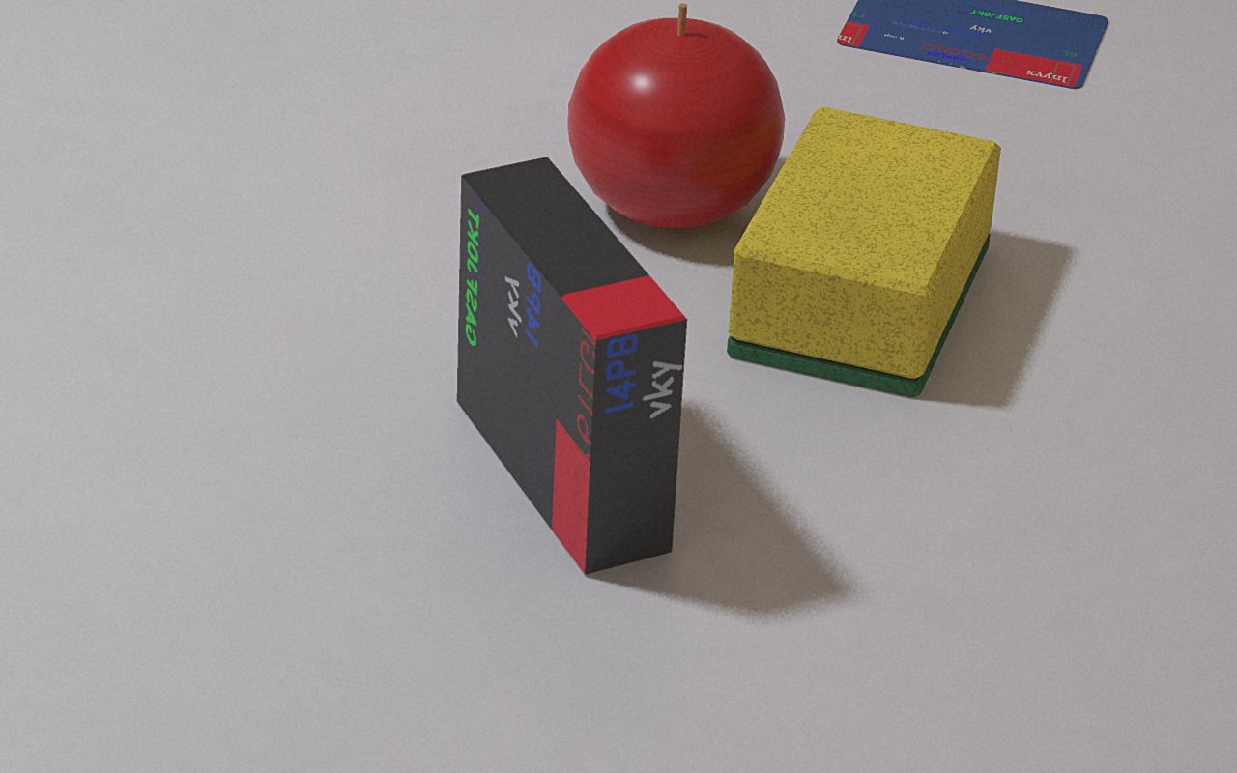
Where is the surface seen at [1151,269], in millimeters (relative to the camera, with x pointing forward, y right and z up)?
(1046, 166, 37)

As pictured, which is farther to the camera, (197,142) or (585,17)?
(585,17)

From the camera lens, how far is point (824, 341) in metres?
0.980

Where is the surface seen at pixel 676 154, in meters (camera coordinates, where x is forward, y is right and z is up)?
(1.014, 0.017, 0.070)

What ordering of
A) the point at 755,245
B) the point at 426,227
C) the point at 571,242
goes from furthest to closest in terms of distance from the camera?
the point at 426,227 → the point at 755,245 → the point at 571,242

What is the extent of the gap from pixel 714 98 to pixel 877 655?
0.685ft

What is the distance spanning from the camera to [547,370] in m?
0.898

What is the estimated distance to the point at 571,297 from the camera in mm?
876

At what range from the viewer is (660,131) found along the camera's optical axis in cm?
101.3

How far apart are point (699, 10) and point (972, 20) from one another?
3.76 inches

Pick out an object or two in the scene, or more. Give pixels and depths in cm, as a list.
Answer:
- sponge [863, 251]: 97.5 cm
- box [569, 363]: 88.2 cm

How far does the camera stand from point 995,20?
1.173 meters

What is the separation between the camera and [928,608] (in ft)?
2.957

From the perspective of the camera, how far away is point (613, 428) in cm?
88.1

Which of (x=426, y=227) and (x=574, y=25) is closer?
(x=426, y=227)

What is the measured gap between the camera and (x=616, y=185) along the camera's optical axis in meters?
1.026

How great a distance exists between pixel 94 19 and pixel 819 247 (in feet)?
1.000

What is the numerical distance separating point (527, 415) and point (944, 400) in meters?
0.136
